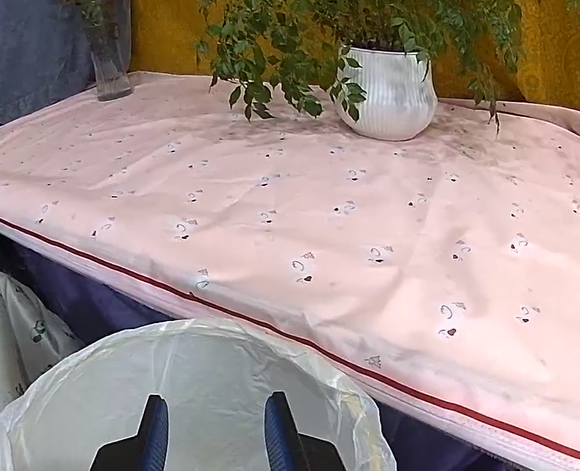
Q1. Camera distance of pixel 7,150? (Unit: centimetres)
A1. 74.3 cm

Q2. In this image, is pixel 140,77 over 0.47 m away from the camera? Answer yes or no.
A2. yes

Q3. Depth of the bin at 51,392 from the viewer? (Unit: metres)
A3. 0.253 m

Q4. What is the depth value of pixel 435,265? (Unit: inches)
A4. 13.7 in

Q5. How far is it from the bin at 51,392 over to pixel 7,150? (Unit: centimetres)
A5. 71.6 cm

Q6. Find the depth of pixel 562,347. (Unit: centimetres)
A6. 26.5 cm

